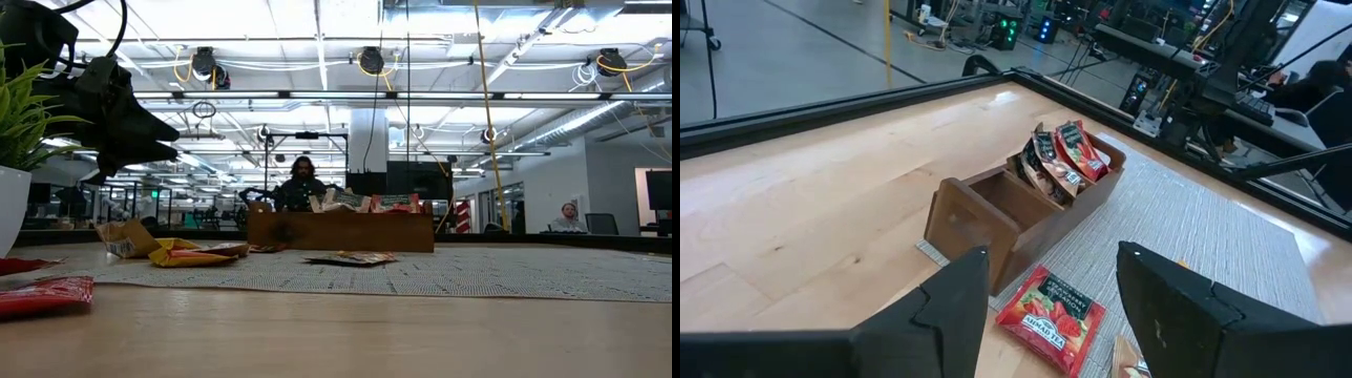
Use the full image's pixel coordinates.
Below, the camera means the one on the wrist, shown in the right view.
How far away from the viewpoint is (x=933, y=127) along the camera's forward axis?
1.501ft

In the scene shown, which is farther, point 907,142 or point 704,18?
point 704,18

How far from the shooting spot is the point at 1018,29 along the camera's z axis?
429.6 cm

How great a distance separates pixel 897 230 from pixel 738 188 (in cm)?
12.4

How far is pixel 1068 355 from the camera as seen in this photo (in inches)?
9.09

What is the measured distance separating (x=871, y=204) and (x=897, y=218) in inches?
1.03

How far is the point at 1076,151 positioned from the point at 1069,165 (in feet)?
0.086

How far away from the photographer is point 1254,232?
0.511 m

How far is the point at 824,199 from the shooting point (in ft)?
0.927

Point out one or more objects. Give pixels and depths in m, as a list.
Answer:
- red packet (1048, 312): 0.255 m
- wooden tray (1027, 204): 0.306 m

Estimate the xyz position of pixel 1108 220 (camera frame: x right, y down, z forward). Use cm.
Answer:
(10.8, 3.3, 40.7)

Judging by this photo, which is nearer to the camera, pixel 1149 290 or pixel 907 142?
pixel 1149 290

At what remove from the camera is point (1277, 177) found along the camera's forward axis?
28.96 inches

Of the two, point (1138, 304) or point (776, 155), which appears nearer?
point (1138, 304)

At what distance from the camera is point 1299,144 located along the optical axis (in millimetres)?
956

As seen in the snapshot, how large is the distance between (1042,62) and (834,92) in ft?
8.772

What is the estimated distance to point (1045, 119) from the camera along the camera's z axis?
62.6 centimetres

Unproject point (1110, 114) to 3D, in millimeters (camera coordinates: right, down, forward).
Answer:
(199, -167, 731)
